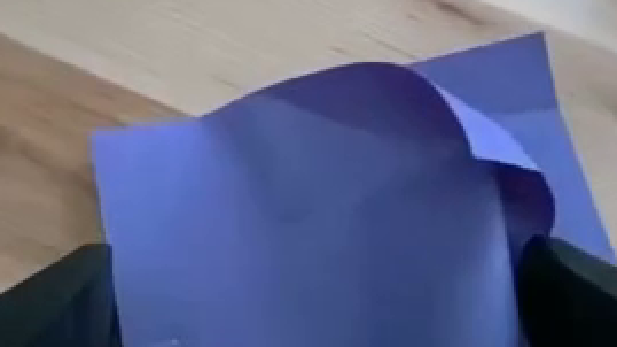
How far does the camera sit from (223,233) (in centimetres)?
10.6

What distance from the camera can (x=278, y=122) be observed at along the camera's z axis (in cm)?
10.9

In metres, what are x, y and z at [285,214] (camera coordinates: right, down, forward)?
(-0.003, 0.006, 0.106)

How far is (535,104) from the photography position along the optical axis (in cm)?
12.6

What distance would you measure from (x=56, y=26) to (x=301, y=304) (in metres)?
0.067

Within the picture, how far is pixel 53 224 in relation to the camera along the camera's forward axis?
115 millimetres

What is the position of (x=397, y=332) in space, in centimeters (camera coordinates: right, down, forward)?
(1.2, 2.1, 10.0)

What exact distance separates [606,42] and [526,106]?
22 millimetres

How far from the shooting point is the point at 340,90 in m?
0.107

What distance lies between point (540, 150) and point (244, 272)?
0.053 meters

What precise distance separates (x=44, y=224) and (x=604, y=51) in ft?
0.327

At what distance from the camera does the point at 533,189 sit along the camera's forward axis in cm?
10.6

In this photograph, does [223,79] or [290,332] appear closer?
[290,332]

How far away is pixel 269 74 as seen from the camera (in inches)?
5.02

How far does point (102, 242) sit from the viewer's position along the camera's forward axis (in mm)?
114

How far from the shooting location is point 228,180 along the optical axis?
10.9 centimetres

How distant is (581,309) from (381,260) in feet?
0.084

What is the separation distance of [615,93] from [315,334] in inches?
2.70

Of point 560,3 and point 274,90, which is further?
point 560,3

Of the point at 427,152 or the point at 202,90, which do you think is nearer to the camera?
the point at 427,152

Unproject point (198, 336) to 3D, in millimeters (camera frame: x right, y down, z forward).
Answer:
(-15, 22, 102)
